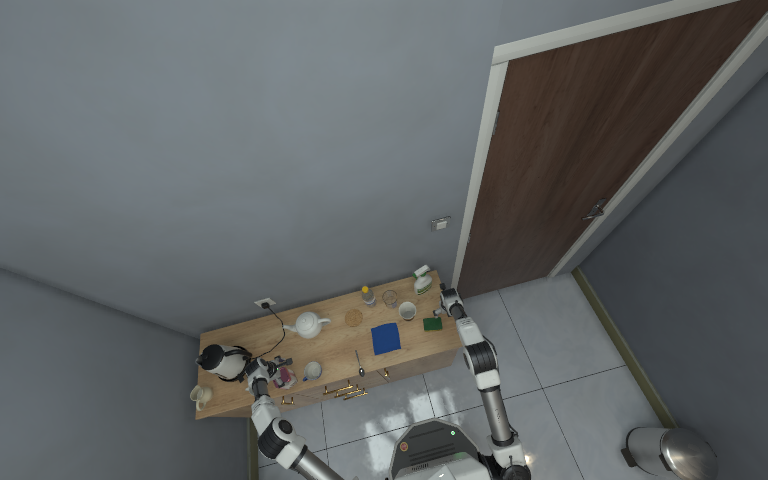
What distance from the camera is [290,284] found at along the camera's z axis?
159.5 centimetres

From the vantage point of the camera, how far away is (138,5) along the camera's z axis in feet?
1.841

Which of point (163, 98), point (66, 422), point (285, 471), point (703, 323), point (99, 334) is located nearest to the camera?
point (163, 98)

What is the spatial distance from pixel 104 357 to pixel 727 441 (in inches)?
116.33

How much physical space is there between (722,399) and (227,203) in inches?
96.01

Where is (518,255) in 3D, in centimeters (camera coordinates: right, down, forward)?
(86.4, 10.0, 203.7)

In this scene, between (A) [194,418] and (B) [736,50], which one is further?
(A) [194,418]

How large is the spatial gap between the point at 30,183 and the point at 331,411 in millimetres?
2078

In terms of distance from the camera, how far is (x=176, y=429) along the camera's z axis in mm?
1558

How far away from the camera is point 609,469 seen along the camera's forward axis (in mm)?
1938

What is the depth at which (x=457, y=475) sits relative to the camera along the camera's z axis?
0.997 metres

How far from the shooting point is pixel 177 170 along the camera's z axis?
86.9cm

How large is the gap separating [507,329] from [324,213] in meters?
1.861

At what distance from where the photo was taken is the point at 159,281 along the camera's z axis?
1.300m

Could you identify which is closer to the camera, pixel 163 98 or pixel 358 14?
pixel 358 14

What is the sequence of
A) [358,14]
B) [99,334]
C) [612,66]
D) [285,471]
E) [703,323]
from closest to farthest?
[358,14]
[612,66]
[99,334]
[703,323]
[285,471]

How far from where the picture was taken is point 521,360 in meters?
2.293

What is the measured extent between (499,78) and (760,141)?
111.4cm

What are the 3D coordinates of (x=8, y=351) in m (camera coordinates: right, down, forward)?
(-1.166, 0.346, 0.984)

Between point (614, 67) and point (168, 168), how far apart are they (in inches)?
51.70

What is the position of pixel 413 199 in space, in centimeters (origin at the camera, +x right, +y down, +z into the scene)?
(11.5, -15.8, 123.7)

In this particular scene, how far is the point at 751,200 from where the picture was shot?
1.241 metres

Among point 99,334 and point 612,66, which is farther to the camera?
point 99,334
